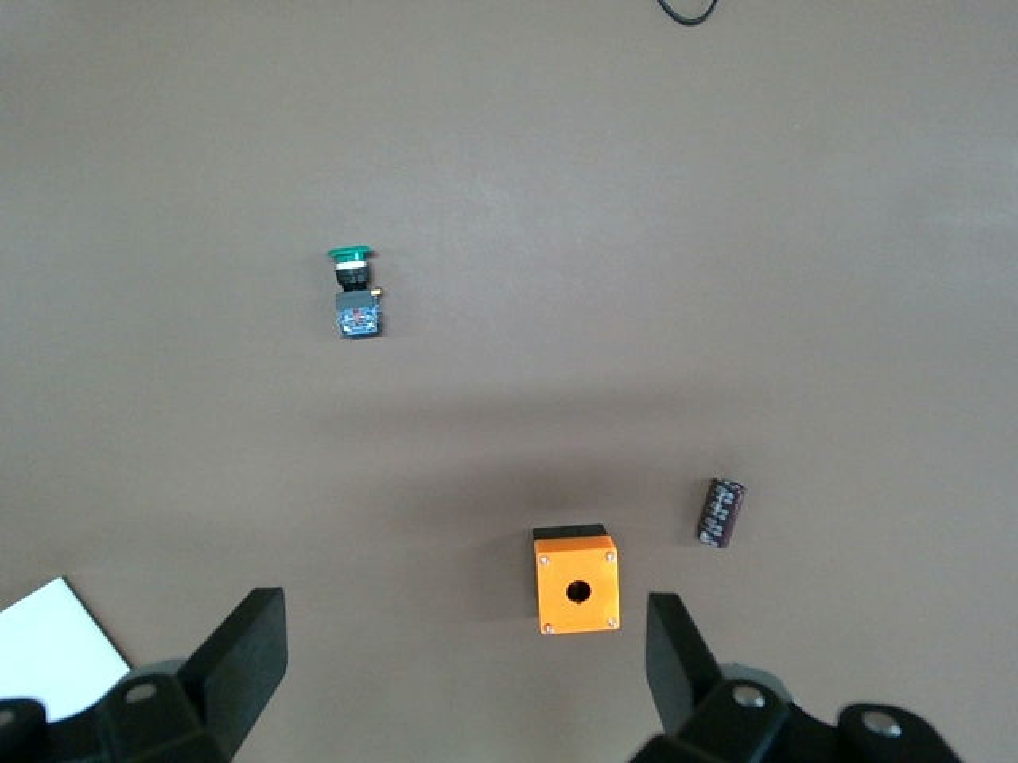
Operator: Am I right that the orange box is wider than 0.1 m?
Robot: No
